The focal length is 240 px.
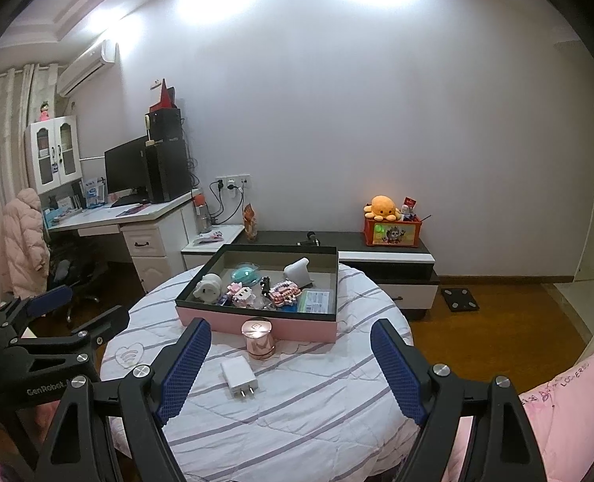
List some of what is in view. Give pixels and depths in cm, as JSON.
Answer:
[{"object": "white charger plug", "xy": [238, 374], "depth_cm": 28.8}, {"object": "pink box", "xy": [222, 319], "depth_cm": 37.7}, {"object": "round table", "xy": [294, 422], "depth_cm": 23.3}, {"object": "rose-gold cylinder", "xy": [258, 339], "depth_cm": 32.2}]

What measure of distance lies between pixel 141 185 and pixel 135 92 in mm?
807

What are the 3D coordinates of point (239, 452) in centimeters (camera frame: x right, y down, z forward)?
(-6.4, 23.9, 19.2)

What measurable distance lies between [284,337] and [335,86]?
1.416 m

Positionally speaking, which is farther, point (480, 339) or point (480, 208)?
point (480, 208)

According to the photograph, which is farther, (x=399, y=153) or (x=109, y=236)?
(x=109, y=236)

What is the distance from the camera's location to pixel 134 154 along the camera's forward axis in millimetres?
1374

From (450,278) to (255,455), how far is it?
6.207ft

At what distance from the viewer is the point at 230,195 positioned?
159.2 centimetres

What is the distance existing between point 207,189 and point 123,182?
0.696 m

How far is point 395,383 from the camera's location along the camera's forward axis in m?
0.079

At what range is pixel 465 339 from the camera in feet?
3.624

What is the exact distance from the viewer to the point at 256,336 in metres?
0.322

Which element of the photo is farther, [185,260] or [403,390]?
[185,260]

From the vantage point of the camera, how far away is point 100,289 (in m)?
1.726

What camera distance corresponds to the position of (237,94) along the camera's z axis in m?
1.319

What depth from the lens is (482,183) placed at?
131.1 centimetres

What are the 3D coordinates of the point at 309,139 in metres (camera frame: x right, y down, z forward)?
(0.076, -0.622, 1.398)
